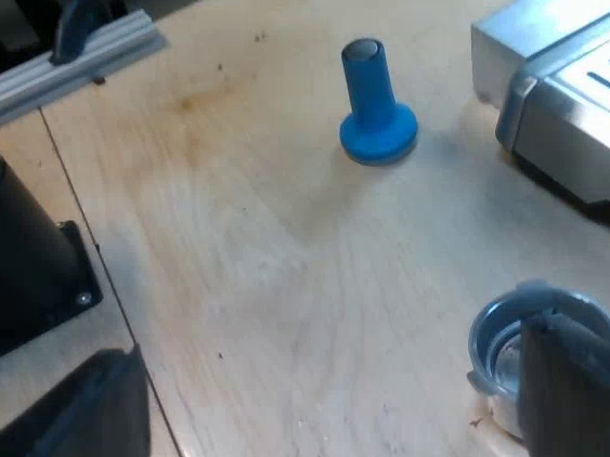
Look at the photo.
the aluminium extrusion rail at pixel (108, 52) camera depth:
561 mm.
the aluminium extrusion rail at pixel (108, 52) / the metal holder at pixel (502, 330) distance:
414 mm.
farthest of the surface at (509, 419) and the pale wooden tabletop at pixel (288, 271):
The pale wooden tabletop at pixel (288, 271).
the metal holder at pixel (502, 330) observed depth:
294 mm.
